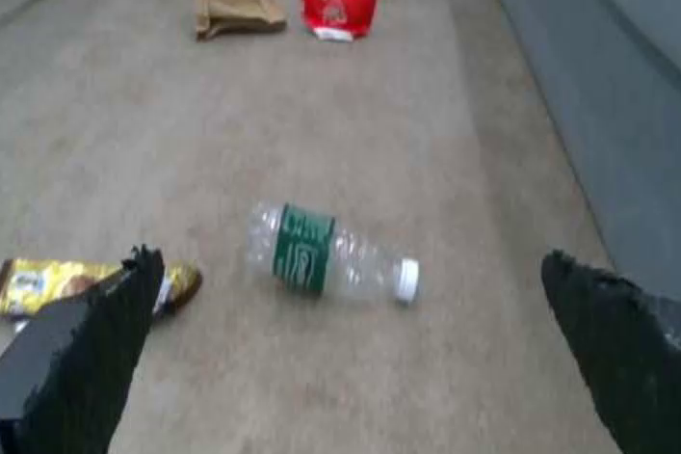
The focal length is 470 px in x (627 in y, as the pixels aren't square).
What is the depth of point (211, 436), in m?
0.396
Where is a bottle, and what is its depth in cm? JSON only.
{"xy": [327, 252], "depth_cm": 46.2}
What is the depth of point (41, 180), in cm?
63.2
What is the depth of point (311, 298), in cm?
49.9
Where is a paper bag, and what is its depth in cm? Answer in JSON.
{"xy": [237, 12], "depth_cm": 93.7}
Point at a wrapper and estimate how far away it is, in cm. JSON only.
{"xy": [46, 280], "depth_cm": 48.9}
